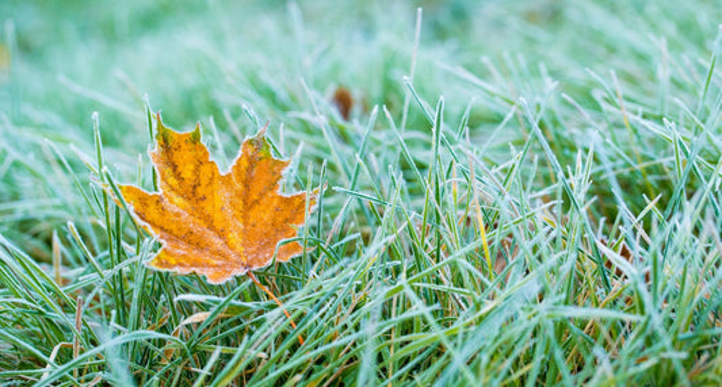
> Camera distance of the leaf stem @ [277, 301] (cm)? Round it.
36 cm.
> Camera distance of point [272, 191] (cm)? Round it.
38 cm.
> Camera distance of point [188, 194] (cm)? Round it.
37 cm.
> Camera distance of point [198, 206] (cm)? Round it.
37 cm.
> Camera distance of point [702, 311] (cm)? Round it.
35 cm.
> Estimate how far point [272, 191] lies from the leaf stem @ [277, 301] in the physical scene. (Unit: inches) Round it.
2 in.
